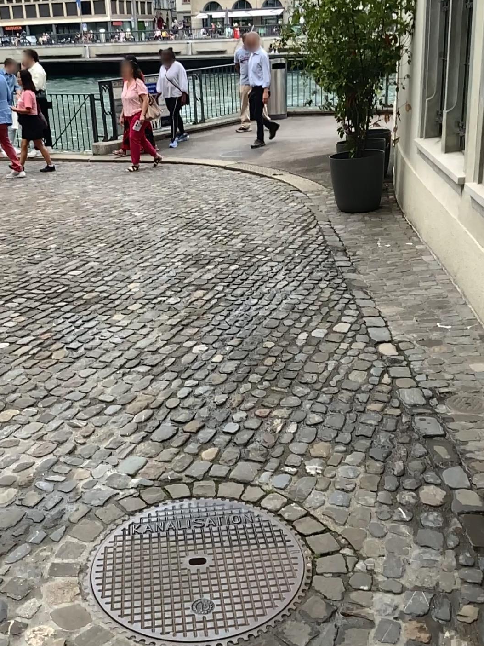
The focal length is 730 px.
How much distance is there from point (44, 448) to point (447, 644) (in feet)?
5.88

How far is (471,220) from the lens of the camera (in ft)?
14.6

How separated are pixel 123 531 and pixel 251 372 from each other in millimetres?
1433

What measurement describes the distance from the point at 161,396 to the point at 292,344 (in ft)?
3.07

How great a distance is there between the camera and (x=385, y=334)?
4.26m

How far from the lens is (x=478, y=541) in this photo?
2.48m

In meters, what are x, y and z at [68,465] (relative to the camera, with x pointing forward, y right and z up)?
(2.97, -0.71, -0.58)

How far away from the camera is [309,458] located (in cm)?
301

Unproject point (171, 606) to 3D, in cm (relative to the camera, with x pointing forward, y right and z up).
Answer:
(220, -21, -85)

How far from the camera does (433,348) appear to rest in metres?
4.04

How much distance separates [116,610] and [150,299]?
2.95 m

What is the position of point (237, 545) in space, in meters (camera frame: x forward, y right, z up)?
(2.49, -0.02, -0.75)

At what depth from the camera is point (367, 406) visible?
3.42m

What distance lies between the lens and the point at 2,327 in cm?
448

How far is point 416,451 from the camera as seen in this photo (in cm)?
302

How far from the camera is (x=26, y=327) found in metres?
4.48
